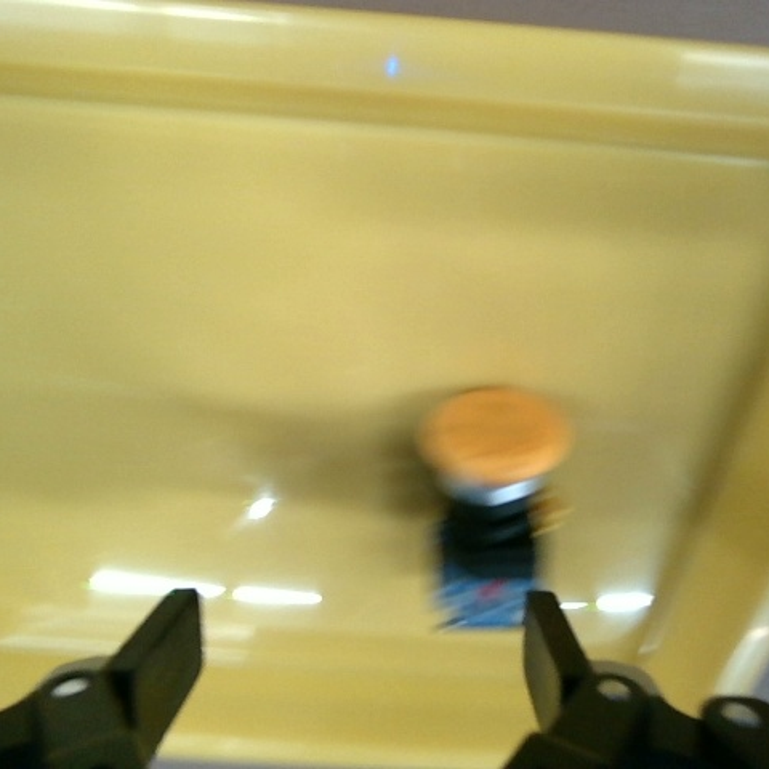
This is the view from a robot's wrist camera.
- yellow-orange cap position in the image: (x=494, y=467)
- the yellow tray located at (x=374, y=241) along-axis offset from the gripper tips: 19 mm
